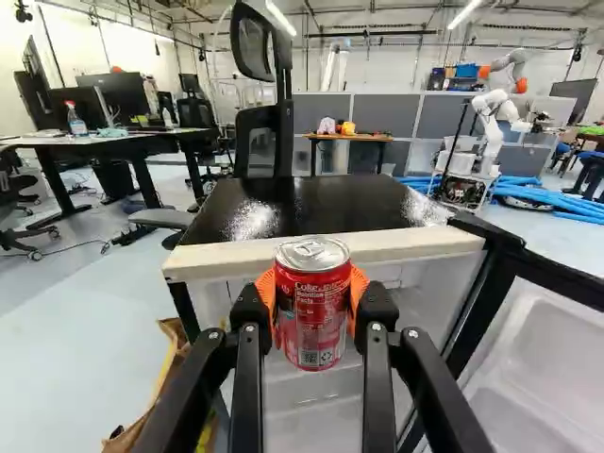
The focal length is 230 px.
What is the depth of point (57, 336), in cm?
108.6
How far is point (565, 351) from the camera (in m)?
0.268
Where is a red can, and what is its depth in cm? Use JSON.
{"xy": [313, 268], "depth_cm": 15.1}
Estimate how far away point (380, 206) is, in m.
0.437
